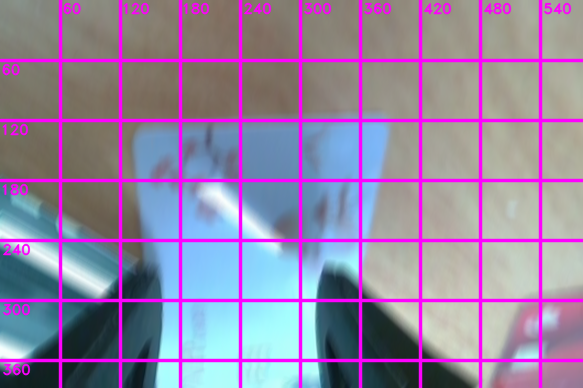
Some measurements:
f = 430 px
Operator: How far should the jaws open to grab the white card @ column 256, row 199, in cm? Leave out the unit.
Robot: 5.3
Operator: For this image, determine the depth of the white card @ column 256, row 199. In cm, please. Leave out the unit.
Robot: 9.4
